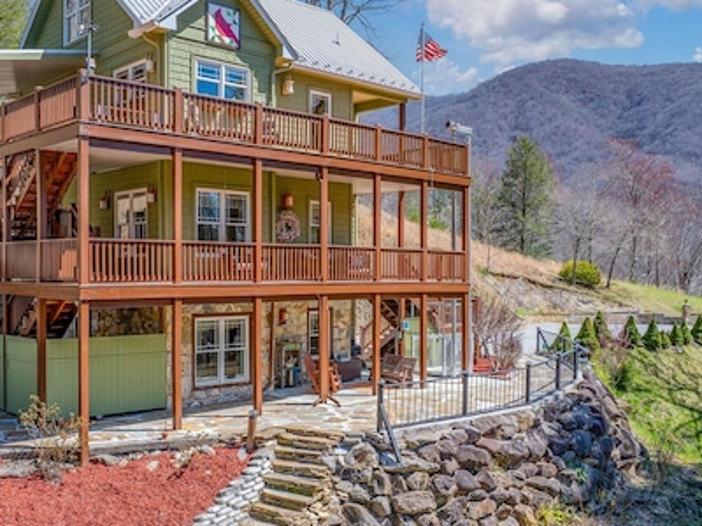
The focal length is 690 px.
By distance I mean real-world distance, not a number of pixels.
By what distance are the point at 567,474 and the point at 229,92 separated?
11.9 metres

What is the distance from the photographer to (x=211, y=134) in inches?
578

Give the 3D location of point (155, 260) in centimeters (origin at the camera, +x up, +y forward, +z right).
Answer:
(5, 1346, -385)

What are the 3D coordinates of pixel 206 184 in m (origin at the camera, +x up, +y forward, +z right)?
(1.90, 16.88, -3.55)

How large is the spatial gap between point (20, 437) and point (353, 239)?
11.0 meters

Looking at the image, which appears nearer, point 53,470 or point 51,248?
point 53,470

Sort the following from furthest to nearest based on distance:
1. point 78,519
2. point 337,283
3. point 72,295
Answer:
point 337,283, point 72,295, point 78,519

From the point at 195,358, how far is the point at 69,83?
22.2 feet

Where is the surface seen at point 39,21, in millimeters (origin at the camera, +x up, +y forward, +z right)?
(6944, 19894, -8992)

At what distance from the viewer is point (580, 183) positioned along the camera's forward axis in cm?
6139

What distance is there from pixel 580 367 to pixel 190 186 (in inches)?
470

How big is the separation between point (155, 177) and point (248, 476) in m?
7.84

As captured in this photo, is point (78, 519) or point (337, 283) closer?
point (78, 519)

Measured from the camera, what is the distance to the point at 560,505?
14.0 metres

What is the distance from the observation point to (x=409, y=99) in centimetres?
2164

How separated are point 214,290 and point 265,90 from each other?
655cm

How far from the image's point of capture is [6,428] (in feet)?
43.6

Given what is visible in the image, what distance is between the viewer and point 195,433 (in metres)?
12.9

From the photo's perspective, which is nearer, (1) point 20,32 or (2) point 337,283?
(2) point 337,283

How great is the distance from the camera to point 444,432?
13.3 metres

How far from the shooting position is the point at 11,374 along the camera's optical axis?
48.6 ft

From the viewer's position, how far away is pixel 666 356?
82.8 ft

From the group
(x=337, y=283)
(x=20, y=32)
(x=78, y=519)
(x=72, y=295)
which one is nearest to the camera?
(x=78, y=519)
